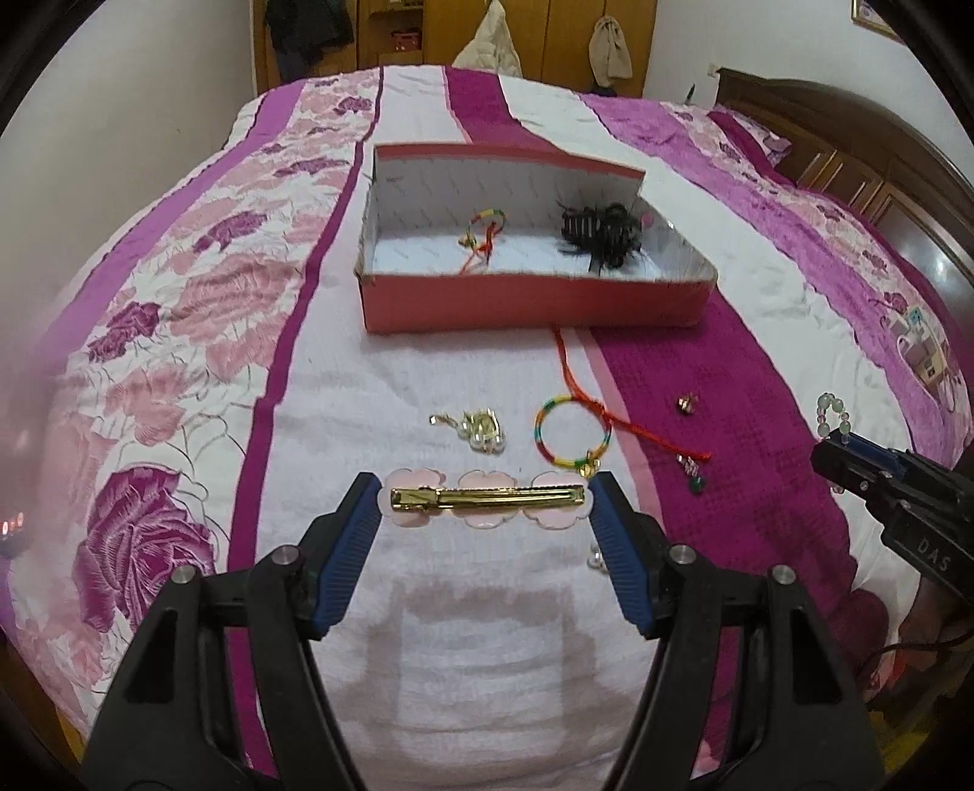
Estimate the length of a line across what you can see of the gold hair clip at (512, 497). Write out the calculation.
Actual size ≈ 6.0 cm
Opposite edges: (390, 499), (584, 496)
Size in pixels = √((584 − 390)² + (499 − 496)²) = 194 px
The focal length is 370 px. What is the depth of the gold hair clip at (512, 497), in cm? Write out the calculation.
Distance = focal length × actual size ÷ size in pixels = 370 × 6.0 ÷ 194 = 11.4 cm
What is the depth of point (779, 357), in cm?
26.4
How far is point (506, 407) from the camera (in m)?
0.209
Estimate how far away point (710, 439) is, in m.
0.204
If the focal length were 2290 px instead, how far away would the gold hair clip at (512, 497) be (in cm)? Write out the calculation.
Distance = focal length × actual size ÷ size in pixels = 2290 × 6.0 ÷ 194 = 70.8 cm
